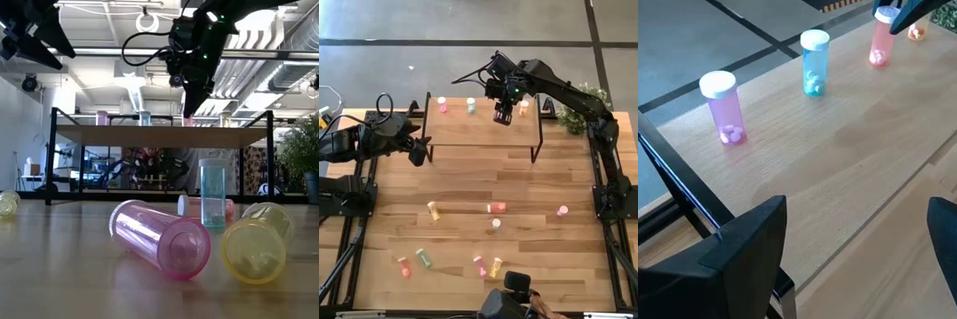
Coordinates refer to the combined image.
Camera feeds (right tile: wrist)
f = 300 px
the pink bottle located at column 724, row 107 width across = 23 mm
straight-line distance the blue bottle located at column 814, row 62 to the pink bottle located at column 724, row 107 = 101 mm
camera proximity the pink bottle located at column 724, row 107 vs the blue bottle located at column 814, row 62 = the pink bottle
